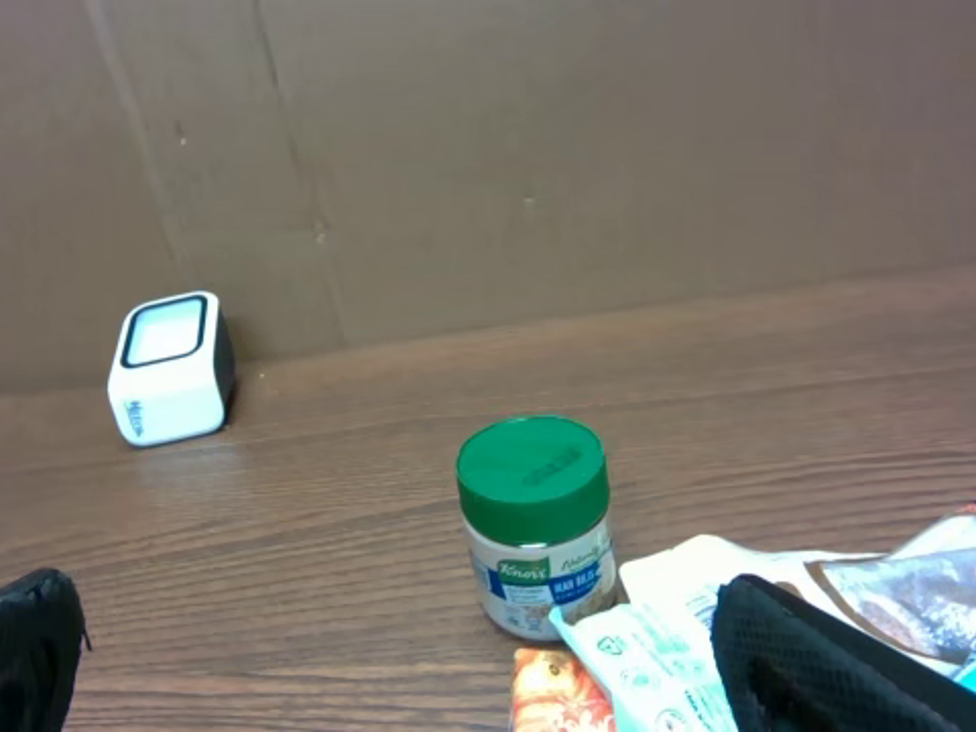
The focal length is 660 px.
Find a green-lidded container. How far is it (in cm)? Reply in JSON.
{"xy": [533, 460], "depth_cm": 28.4}
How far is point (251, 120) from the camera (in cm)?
56.4
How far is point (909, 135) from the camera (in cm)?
50.2
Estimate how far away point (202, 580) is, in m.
0.384
